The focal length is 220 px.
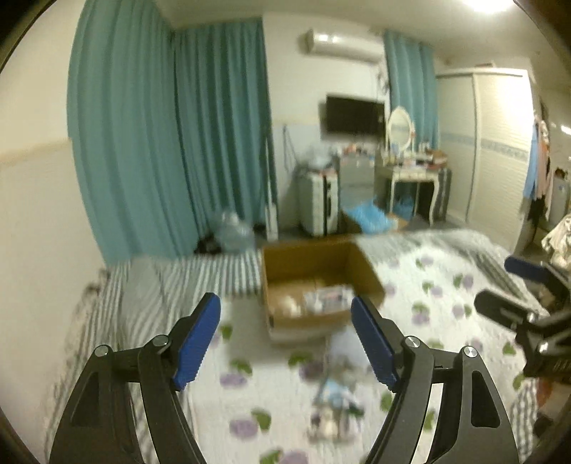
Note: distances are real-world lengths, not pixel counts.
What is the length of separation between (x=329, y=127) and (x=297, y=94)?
48.0 cm

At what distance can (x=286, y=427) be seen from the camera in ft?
0.826

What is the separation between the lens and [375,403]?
0.858ft

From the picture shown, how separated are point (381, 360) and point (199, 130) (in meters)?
2.282

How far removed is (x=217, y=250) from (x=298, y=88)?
1774 mm

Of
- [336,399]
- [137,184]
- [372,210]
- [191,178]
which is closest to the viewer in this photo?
[336,399]

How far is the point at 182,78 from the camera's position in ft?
5.055

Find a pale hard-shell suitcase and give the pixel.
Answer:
[317, 203]

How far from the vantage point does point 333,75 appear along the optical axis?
1791 mm

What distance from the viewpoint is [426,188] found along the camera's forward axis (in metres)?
2.231

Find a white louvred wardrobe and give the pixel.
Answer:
(499, 143)

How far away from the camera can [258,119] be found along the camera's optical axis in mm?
1962

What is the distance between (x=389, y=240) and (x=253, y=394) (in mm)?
607

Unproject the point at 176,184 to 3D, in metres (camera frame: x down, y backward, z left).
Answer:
(-0.478, -1.700, 0.922)

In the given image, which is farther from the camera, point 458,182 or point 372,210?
point 458,182

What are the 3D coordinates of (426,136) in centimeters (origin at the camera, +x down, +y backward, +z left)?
(-133.9, -216.9, -185.4)

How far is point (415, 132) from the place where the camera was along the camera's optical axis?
2.123 m

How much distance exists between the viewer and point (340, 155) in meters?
1.867

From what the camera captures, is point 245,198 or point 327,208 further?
point 245,198
